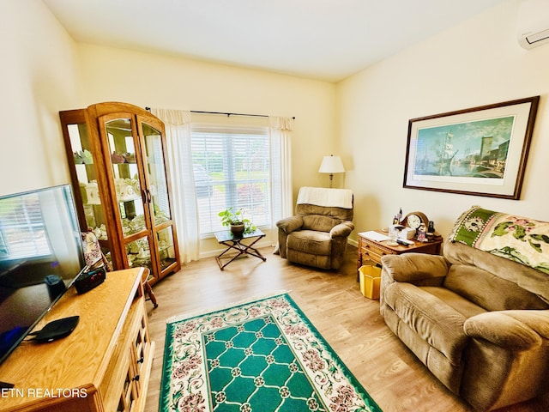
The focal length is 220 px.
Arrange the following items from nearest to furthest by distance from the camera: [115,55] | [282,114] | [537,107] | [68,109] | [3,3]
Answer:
[3,3], [537,107], [68,109], [115,55], [282,114]

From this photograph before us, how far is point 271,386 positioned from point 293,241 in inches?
68.3

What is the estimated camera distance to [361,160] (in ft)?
11.6

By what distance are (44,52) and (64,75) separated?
349mm

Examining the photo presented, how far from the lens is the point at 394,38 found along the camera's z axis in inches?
98.2

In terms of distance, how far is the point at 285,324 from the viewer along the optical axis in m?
1.97

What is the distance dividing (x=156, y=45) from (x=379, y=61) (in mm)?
2824

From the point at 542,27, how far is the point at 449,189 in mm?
1385

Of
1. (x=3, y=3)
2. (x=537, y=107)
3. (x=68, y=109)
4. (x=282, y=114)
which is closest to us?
(x=3, y=3)

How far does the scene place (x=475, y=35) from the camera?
2117 millimetres

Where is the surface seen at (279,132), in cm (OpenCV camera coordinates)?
(7, -115, 354)

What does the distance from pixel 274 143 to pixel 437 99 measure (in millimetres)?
2113

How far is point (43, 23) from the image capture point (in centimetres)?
183

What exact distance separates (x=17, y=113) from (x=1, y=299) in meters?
1.34

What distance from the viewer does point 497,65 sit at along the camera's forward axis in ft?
6.59

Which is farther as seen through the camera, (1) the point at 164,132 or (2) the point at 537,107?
(1) the point at 164,132

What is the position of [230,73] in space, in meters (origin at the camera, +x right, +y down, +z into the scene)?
(-0.62, -1.87, 3.17)

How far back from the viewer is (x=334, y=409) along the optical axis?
4.26 ft

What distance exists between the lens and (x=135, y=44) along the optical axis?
2.53 m

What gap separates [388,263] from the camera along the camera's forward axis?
1.85 meters

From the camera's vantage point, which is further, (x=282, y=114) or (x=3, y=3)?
(x=282, y=114)

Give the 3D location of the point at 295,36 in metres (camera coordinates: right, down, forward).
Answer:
(0.23, -1.84, 2.44)

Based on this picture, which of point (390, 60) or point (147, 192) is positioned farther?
point (390, 60)
